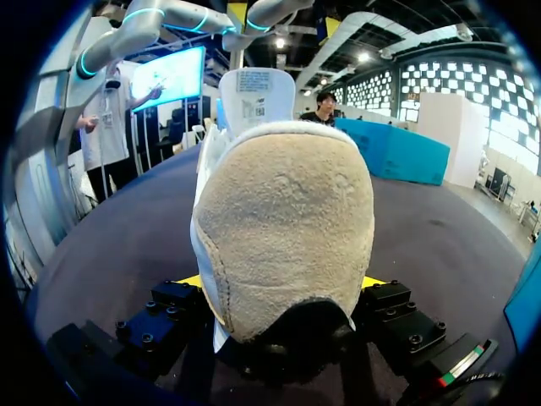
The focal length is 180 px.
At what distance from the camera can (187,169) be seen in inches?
15.92

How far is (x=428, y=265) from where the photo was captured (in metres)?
0.14

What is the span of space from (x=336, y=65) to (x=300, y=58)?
1.41 m

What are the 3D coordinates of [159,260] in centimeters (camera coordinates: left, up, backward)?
(12.4, -5.2, -14.2)

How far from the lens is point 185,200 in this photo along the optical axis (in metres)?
0.25

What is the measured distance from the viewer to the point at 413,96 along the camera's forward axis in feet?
12.56

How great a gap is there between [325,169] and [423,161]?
514 mm

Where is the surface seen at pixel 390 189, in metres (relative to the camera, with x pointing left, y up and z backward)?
(-0.235, 0.041, -0.337)

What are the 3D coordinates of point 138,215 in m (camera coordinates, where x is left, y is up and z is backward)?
(0.223, -0.011, -0.209)

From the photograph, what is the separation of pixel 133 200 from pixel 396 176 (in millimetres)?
608

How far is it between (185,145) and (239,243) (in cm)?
322.4

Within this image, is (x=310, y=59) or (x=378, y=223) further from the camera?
(x=310, y=59)

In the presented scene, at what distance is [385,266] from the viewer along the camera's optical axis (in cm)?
15.1

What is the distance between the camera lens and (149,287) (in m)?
0.11

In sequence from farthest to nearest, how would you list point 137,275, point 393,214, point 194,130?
point 194,130 > point 393,214 > point 137,275

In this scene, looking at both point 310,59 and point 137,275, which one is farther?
point 310,59

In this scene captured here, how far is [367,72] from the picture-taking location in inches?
187.36

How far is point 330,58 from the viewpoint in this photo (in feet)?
15.58

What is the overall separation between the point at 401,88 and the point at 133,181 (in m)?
7.17

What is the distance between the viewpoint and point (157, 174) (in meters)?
0.38

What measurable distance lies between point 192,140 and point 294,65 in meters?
5.24

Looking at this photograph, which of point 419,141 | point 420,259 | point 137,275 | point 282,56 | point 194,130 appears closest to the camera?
point 137,275

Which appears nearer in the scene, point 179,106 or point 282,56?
point 179,106
